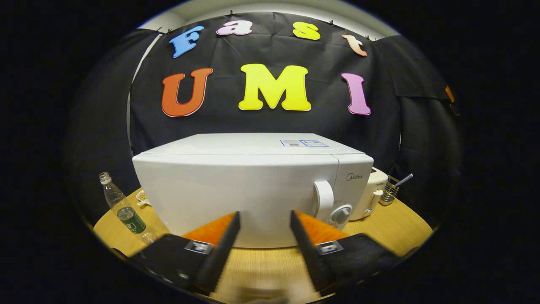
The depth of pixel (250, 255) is 21 cm.
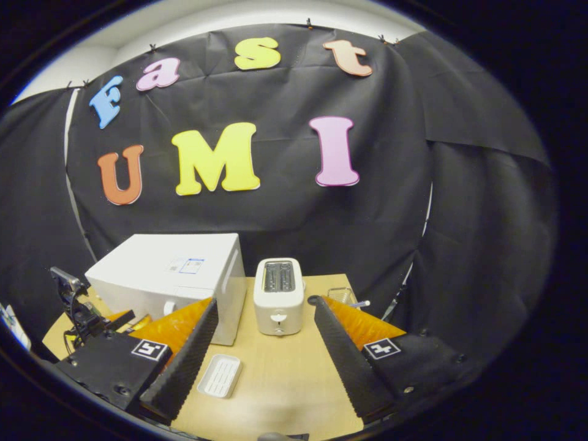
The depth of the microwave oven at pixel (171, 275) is 37 cm.
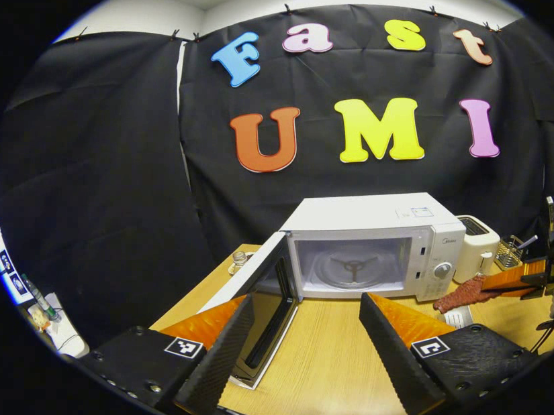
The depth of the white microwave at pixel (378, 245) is 63 cm.
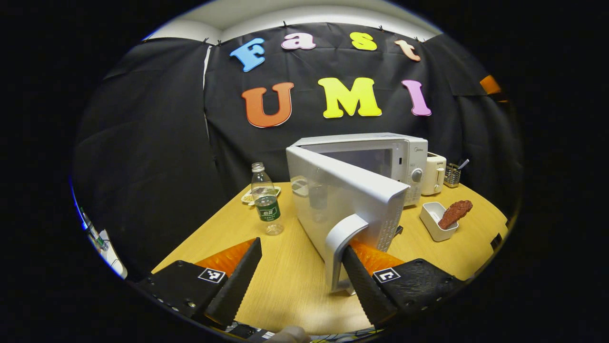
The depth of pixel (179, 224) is 58 cm.
